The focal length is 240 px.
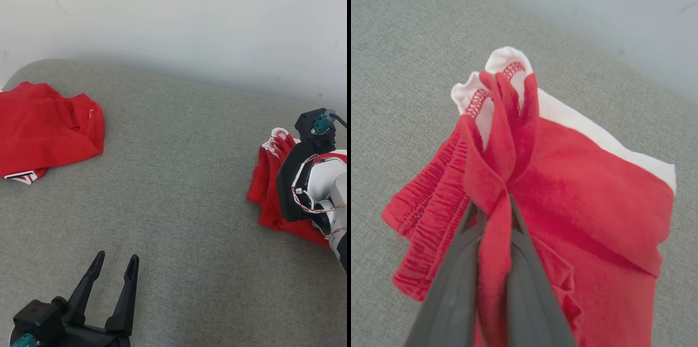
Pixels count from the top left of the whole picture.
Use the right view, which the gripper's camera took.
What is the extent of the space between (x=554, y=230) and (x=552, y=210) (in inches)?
0.43

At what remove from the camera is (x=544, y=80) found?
0.683 ft

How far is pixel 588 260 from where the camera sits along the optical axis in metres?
0.12

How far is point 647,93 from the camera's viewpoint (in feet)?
0.75

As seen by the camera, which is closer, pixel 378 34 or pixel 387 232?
pixel 387 232

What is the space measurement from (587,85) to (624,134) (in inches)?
2.12

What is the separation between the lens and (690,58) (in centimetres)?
34.8

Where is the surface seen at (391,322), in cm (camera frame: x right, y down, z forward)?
(-8.3, 9.3, 12.9)

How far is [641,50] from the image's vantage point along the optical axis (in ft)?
1.21

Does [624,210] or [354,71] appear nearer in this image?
[624,210]

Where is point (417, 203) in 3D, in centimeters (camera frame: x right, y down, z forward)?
(-5.9, 1.6, 12.4)

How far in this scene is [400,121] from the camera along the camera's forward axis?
17.1cm

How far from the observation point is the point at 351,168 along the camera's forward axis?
0.502 feet

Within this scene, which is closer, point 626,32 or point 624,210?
point 624,210

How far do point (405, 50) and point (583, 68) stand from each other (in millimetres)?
156

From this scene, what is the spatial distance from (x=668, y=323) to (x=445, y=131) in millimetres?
206

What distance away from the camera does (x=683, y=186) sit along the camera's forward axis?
7.70 inches
